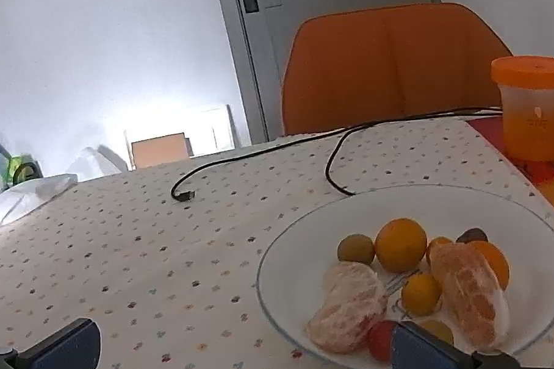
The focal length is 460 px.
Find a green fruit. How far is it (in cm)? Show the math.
Position in the image: (356, 248)
Endpoints: (338, 245), (375, 251)
Span in pixels = √((375 − 338)² + (251 − 245)²) = 37 px
True span ≈ 2.7 cm
Depth = focal length × true span ÷ span in pixels = 460 × 2.7 ÷ 37 = 33.6 cm
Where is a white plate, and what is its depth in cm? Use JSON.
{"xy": [529, 233], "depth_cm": 27.0}
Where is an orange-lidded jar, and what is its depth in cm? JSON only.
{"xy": [532, 108], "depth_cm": 40.8}
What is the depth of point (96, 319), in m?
0.352
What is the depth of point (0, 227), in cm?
58.8
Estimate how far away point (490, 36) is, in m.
0.715
